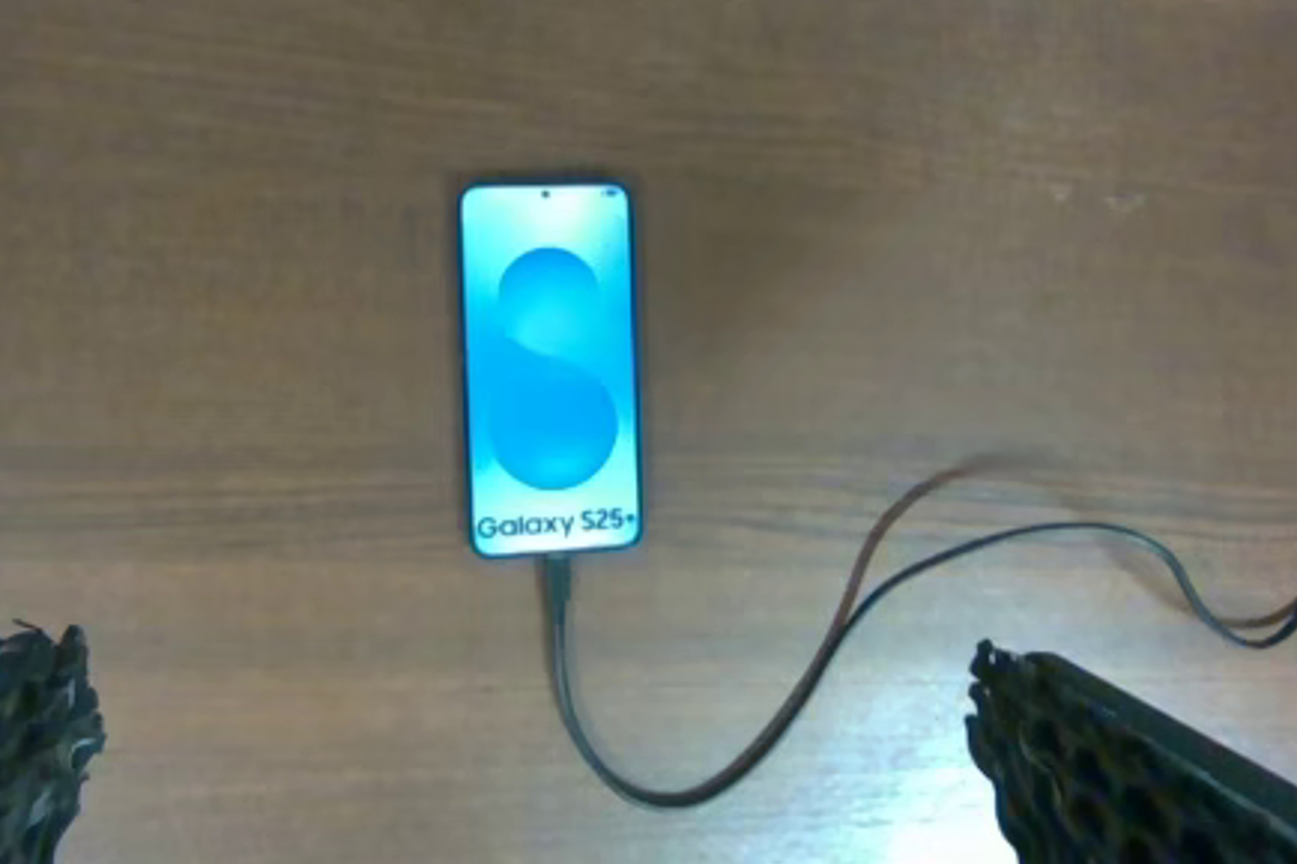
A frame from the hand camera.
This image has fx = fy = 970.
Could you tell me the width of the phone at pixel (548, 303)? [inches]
2.8
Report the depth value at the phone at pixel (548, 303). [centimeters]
41.5
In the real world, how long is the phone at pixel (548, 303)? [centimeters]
15.7
